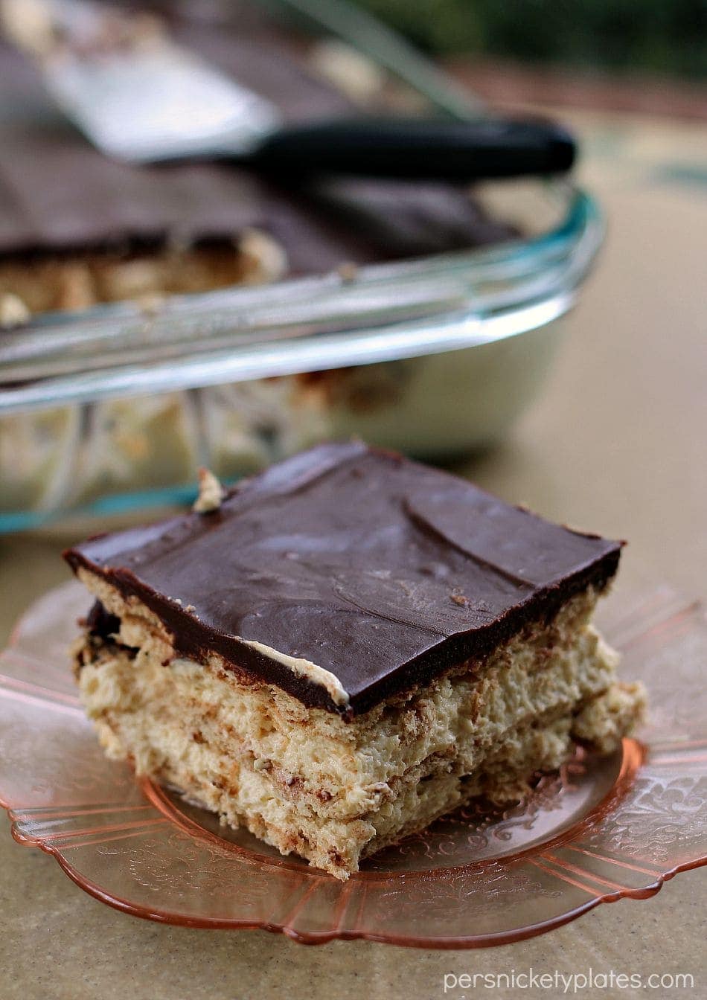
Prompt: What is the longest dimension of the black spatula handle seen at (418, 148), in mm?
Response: Approx. 94 mm

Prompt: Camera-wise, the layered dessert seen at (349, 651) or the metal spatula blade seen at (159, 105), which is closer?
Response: The layered dessert

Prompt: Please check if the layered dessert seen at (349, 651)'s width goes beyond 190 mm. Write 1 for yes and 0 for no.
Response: 0

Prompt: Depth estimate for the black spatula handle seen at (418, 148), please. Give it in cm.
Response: Approx. 54 cm

